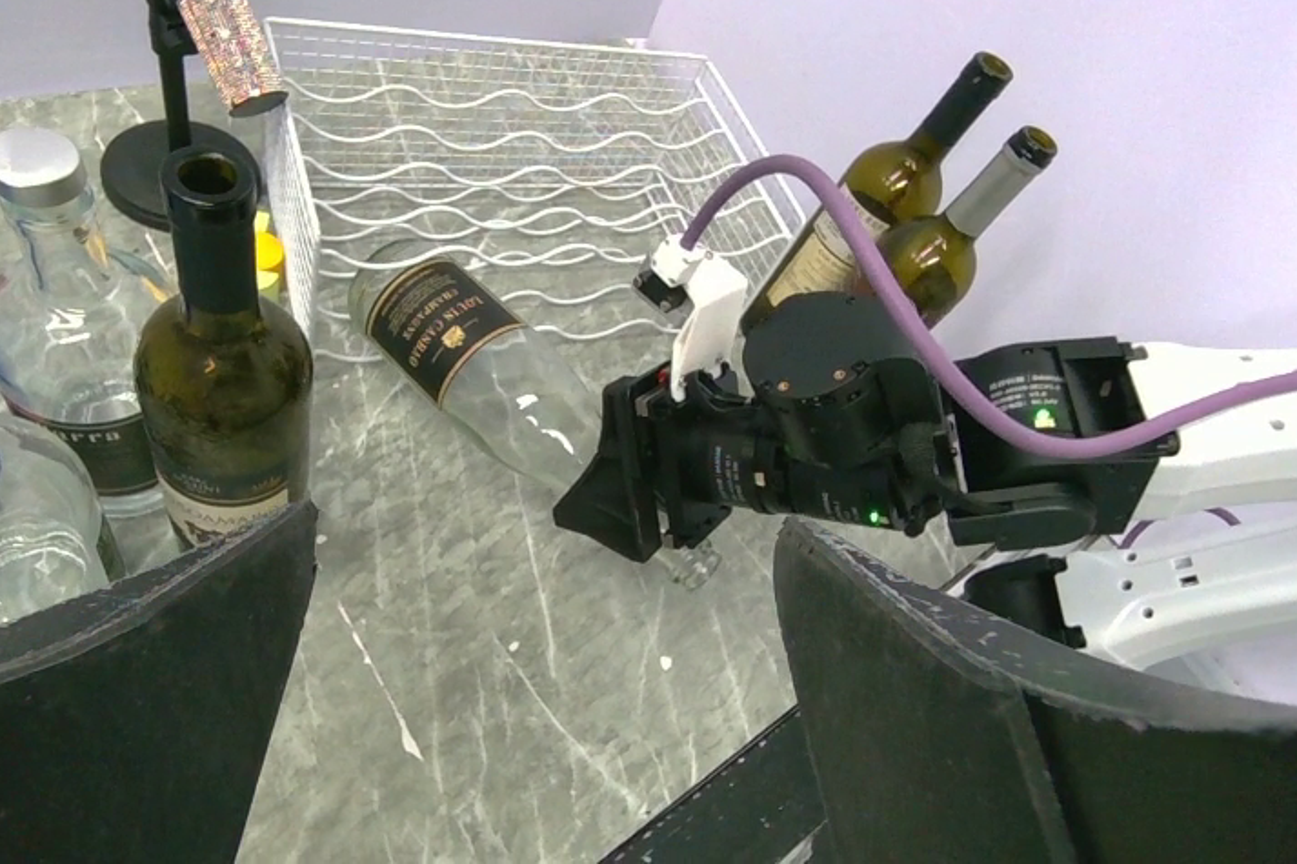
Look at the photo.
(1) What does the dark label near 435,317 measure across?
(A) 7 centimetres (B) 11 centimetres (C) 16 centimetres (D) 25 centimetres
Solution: (A) 7 centimetres
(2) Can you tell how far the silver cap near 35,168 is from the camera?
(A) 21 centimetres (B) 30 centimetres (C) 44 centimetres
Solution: (B) 30 centimetres
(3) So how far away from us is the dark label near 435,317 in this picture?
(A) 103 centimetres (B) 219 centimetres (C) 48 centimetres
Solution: (C) 48 centimetres
